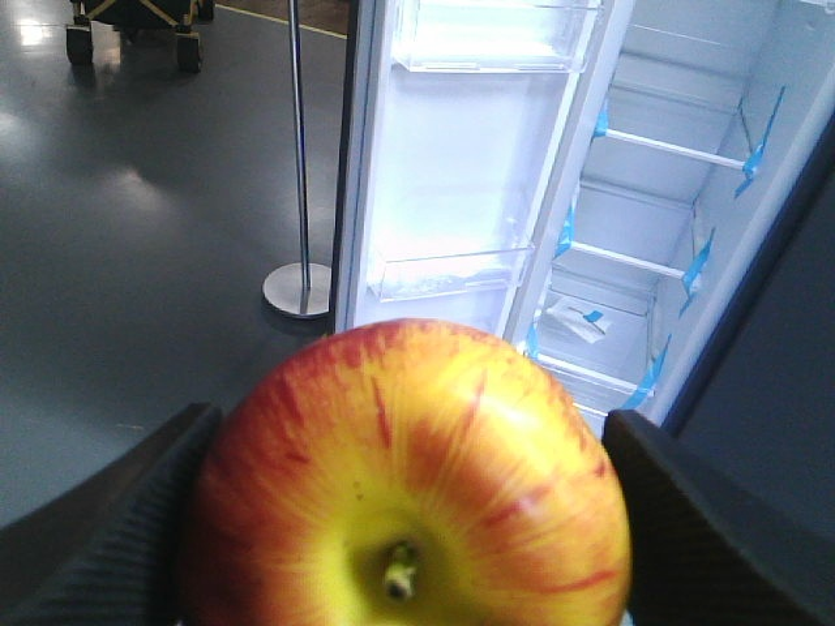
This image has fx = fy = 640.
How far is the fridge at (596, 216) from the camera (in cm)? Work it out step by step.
Actual size ≈ 74.3 cm
Edges: (338, 216), (784, 216)
Apparent size = 784 - 338 = 446 px
Distance from the camera = focal length × actual size / apparent size = 640 × 74.3 / 446 = 106.6 cm
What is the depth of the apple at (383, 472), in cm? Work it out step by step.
Actual size ≈ 6.2 cm
Edges: (200, 472), (615, 472)
Apparent size = 615 - 200 = 415 px
Distance from the camera = focal length × actual size / apparent size = 640 × 6.2 / 415 = 9.6 cm
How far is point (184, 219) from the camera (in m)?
2.415
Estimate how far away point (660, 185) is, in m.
1.599
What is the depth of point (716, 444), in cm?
129.6
